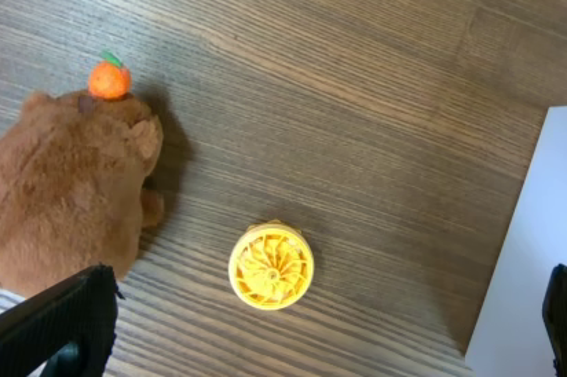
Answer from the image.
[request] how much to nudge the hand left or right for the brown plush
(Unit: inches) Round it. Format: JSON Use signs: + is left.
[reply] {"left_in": 5}
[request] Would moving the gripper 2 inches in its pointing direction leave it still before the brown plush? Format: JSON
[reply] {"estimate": true}
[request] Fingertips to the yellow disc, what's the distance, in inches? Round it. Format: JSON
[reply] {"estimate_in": 7}
